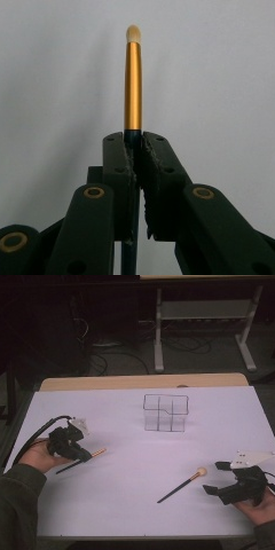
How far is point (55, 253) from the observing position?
0.159ft

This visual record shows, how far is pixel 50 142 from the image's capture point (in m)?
0.141

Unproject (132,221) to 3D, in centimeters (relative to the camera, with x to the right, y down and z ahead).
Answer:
(-0.2, 2.9, 8.5)

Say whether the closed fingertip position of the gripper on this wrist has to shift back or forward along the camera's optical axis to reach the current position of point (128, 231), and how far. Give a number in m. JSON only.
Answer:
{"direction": "back", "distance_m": 0.034}

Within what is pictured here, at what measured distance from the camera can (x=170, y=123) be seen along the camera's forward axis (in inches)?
6.08

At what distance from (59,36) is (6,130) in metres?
0.065

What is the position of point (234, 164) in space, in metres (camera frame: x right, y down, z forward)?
(0.059, 0.017, 0.159)

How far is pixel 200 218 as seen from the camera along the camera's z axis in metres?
0.062

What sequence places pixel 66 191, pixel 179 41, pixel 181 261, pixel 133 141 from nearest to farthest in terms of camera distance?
pixel 181 261 → pixel 133 141 → pixel 66 191 → pixel 179 41

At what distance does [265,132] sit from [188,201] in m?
0.118

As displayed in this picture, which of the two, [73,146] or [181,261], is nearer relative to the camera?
[181,261]

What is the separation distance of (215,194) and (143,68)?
0.336 feet

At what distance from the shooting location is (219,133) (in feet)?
0.522

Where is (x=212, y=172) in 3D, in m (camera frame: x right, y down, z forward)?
(0.045, 0.021, 0.156)

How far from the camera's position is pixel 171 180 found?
0.075 metres

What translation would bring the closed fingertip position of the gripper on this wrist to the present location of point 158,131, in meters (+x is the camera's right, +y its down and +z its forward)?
(0.015, -0.011, 0.039)

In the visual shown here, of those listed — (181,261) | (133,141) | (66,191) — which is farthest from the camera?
(66,191)

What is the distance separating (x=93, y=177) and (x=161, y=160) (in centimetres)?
2.4

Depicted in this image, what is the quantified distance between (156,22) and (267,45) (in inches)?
2.94

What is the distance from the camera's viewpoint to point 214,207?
0.218 ft

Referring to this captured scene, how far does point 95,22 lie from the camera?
0.152 m

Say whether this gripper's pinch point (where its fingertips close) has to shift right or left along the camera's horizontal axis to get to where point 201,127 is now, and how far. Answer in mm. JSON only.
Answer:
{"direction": "right", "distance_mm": 41}

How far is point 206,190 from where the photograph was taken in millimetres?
74

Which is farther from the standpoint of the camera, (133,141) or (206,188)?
(133,141)

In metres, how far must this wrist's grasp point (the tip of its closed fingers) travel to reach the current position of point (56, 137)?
0.053

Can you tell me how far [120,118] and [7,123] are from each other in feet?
0.218
